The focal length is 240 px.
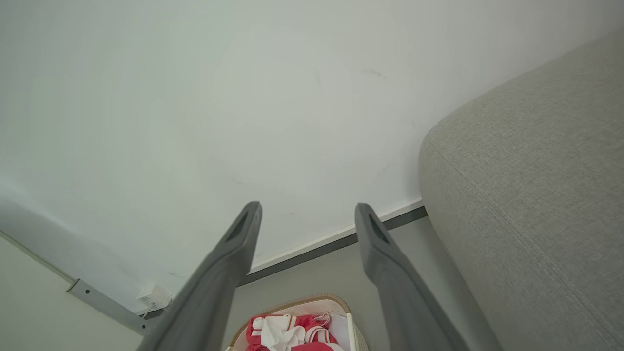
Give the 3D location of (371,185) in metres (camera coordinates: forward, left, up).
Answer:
(0.658, -0.171, 0.024)

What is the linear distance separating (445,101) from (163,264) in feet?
3.358

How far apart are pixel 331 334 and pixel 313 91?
0.530m

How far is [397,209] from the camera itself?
69.6cm

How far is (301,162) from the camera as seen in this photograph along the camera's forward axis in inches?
24.48

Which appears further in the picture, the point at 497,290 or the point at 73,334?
the point at 73,334

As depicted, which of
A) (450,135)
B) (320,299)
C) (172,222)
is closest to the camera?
(450,135)

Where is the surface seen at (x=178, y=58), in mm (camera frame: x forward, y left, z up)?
(493, 277, 287)

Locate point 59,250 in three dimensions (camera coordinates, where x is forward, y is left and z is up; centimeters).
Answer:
(84.4, 93.7, -21.4)

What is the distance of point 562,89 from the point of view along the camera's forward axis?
0.892 feet

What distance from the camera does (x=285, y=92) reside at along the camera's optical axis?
52.8cm

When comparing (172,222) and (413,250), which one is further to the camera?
(172,222)

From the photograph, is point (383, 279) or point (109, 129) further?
point (109, 129)

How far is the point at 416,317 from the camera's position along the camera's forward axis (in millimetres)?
61

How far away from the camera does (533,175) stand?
0.760 ft

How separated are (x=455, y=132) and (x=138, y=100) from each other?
66.1 centimetres

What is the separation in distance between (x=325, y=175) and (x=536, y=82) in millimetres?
443

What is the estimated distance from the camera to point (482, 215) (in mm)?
267

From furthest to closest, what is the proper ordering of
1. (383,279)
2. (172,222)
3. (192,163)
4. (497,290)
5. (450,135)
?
(172,222) > (192,163) > (450,135) > (497,290) > (383,279)

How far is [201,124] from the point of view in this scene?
57.1cm

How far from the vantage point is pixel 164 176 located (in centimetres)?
65.5

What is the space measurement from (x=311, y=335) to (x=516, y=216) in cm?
40.2

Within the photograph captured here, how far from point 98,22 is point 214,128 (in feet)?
0.987
